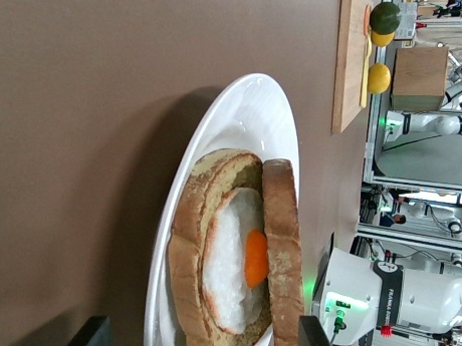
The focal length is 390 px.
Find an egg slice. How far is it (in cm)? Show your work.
Position in the image: (233, 303)
Opposite edges: (228, 332), (240, 188)
Size in pixels = √((240 - 228)² + (332 - 188)²) = 144 px
Physical size ≈ 8.4 cm
Depth = focal length · physical size / size in pixels = 390 · 8.4 / 144 = 22.8 cm
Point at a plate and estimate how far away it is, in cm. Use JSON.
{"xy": [249, 117], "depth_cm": 24.7}
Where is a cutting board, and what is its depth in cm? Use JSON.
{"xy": [352, 38], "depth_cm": 65.1}
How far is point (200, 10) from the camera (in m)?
0.22
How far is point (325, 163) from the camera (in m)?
0.66
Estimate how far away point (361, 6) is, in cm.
69.6
